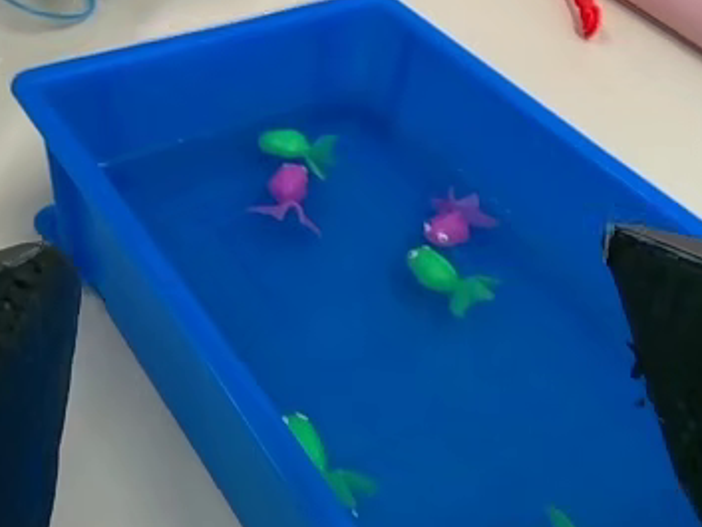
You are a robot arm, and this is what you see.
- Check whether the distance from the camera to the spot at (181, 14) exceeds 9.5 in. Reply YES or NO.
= YES.
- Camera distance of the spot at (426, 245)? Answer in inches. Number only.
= 13.8
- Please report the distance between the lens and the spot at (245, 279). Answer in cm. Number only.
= 32.5
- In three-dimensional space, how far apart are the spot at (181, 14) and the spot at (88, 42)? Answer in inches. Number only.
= 2.6
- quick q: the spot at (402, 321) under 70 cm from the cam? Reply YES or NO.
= YES.
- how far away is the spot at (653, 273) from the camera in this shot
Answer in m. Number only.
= 0.090
